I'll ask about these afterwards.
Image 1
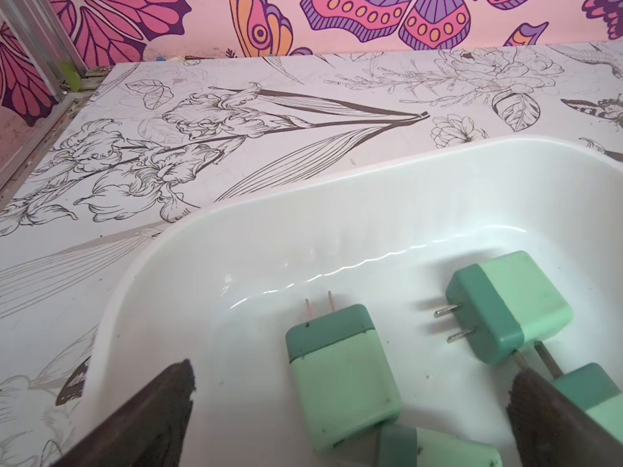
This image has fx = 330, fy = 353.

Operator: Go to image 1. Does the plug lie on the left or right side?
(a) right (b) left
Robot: (a) right
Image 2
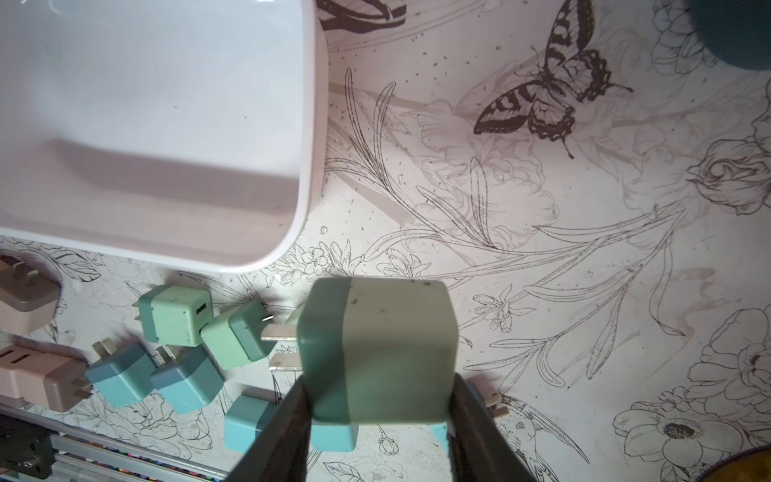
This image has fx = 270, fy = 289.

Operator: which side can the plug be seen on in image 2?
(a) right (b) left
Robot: (b) left
